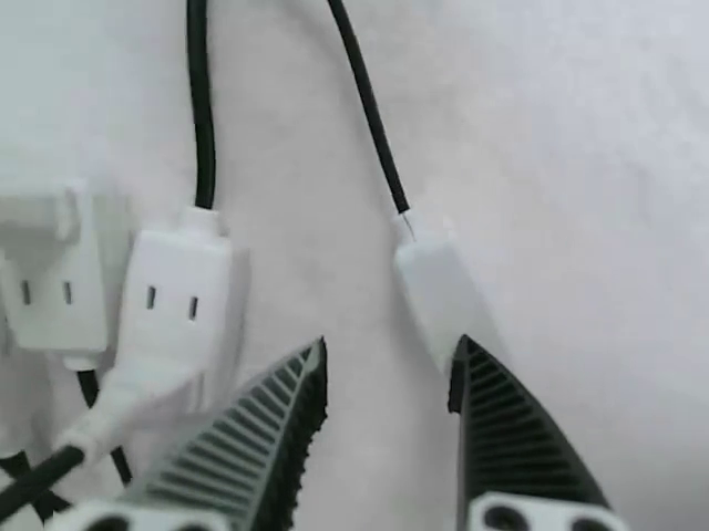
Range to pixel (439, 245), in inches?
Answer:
5.3 in.
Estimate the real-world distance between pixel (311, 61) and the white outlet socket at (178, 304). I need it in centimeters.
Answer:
approx 7.1 cm
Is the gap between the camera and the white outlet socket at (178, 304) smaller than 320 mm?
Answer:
Yep
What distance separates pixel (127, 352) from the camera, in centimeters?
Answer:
I'd estimate 13.7 cm.
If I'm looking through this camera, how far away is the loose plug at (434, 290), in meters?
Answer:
0.136 m.
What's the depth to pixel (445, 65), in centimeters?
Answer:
The camera is 12.1 cm from pixel (445, 65).
